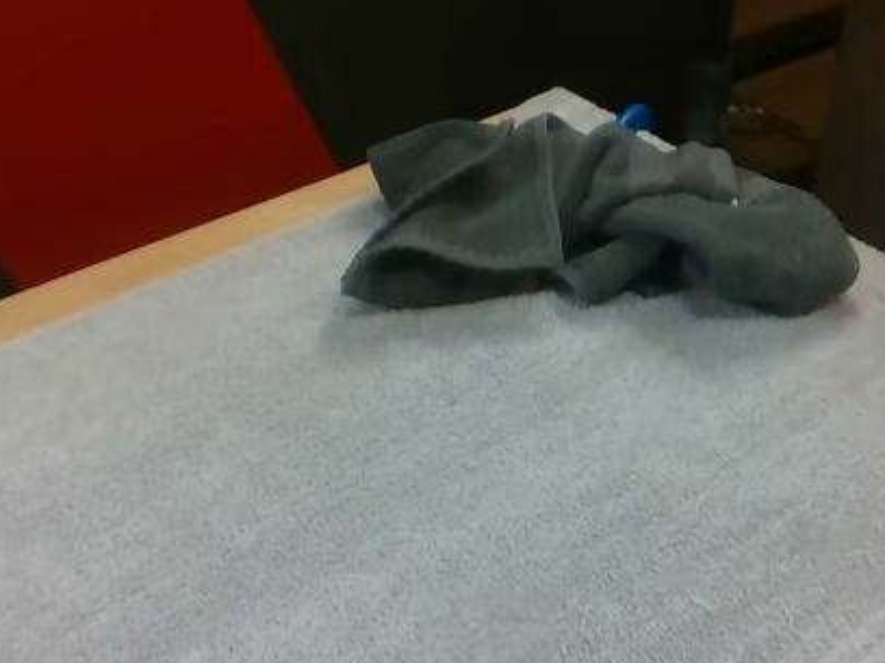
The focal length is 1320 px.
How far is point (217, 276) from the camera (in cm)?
75.6
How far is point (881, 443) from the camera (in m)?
0.678
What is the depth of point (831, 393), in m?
0.708
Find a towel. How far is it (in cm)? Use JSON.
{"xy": [502, 209], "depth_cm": 76.1}
